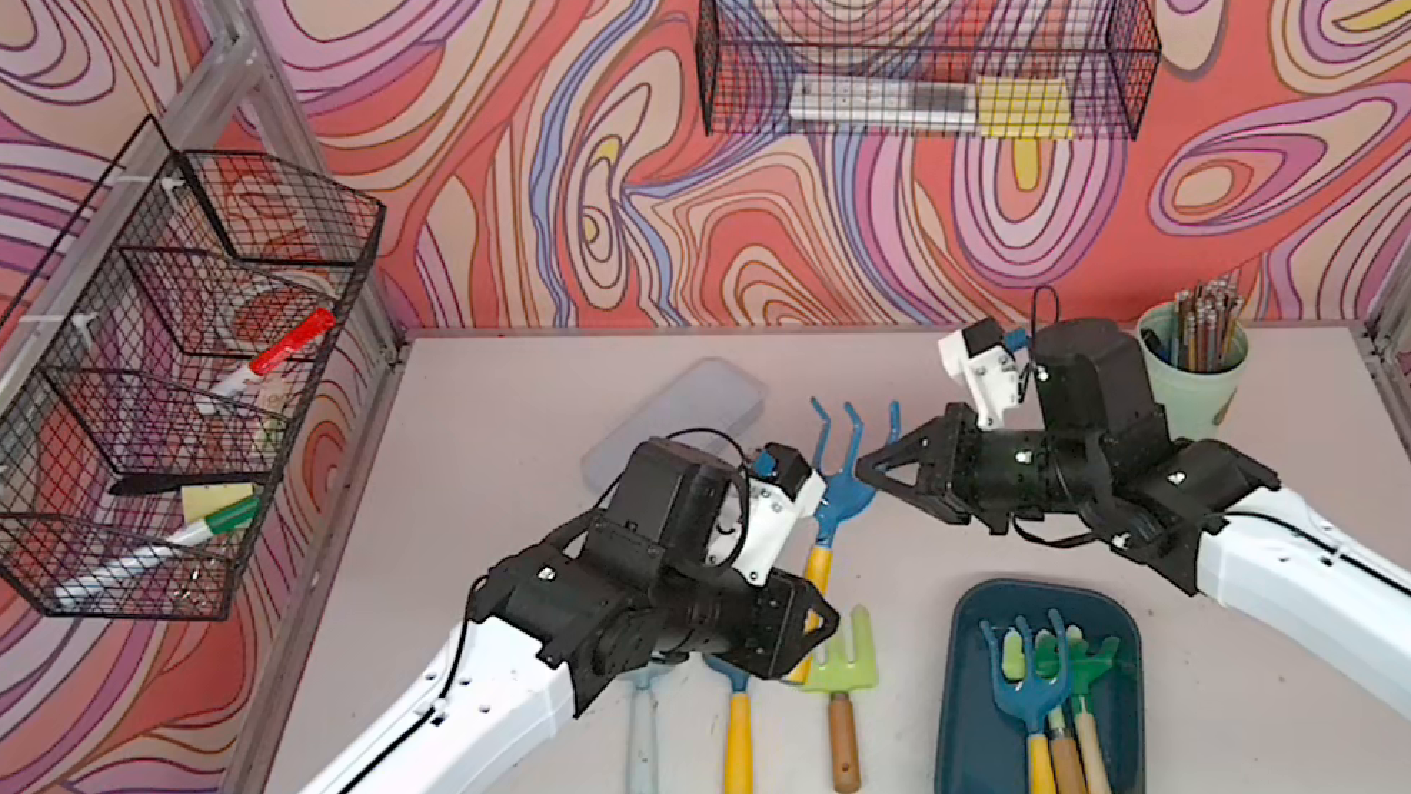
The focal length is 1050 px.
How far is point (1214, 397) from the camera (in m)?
1.025
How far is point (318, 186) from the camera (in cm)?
85.3
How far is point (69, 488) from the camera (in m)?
0.716
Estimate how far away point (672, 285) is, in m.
1.223
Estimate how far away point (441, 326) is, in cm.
126.9
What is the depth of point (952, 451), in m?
0.687
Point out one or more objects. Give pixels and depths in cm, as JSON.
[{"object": "teal storage box", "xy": [982, 781], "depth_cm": 86.9}, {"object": "yellow eraser in basket", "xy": [1042, 97], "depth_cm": 92.7}, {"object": "blue tool yellow handle", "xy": [1032, 698], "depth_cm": 92.6}, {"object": "pencils in cup", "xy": [1207, 314], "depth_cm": 99.5}]
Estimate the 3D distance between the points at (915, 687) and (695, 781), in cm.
21.0
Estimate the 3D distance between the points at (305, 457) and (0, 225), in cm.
42.4
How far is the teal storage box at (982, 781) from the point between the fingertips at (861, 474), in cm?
29.2
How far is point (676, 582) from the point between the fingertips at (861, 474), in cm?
19.4
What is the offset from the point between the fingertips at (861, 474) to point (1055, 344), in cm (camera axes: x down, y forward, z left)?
-8.5, -13.7, -11.6
